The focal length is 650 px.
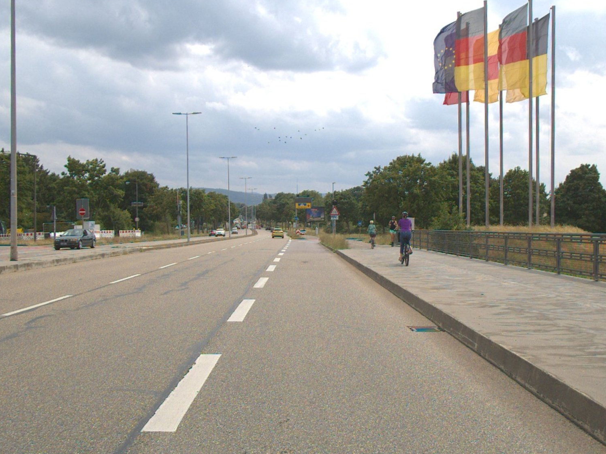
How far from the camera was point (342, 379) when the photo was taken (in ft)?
22.0

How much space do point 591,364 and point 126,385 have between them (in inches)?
179

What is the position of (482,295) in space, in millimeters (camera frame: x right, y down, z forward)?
(3429, 1249, 12471)

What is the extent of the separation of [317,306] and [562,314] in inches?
184

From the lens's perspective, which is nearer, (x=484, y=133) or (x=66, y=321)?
(x=66, y=321)

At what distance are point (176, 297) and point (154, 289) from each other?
1.71m

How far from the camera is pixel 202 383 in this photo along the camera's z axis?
6.58m

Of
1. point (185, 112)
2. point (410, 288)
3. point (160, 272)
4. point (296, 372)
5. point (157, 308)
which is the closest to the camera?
point (296, 372)

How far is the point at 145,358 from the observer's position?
25.1 ft

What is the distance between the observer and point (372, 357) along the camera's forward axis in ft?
25.7

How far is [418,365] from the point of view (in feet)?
24.2

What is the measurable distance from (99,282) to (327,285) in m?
5.80

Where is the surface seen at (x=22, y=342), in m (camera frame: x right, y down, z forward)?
(-3.62, 1.42, 8.52)

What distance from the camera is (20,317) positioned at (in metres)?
10.6

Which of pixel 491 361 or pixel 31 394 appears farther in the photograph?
pixel 491 361

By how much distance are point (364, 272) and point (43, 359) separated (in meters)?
15.3

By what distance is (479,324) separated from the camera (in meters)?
8.99

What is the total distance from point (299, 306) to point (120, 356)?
17.5 feet

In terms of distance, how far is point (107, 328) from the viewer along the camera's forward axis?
964 centimetres

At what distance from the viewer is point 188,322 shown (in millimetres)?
10416

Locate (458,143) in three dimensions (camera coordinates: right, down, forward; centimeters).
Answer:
(1413, -725, 5914)

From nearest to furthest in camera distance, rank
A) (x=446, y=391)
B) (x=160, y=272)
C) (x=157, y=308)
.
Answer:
1. (x=446, y=391)
2. (x=157, y=308)
3. (x=160, y=272)
